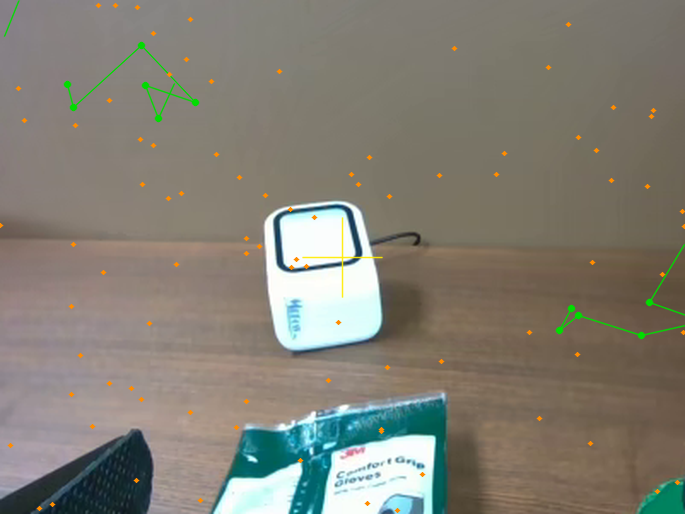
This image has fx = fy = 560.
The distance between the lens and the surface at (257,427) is 38.1 cm.
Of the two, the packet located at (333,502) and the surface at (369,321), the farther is the surface at (369,321).
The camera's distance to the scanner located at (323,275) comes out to 45.9 cm.
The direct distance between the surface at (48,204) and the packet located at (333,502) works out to 64.5 cm.
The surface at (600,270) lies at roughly 53.8 cm from the camera.
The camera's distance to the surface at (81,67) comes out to 67.3 cm.
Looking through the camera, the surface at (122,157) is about 71.2 cm away.
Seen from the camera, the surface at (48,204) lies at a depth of 77.6 cm.
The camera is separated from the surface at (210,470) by 36.1 cm.
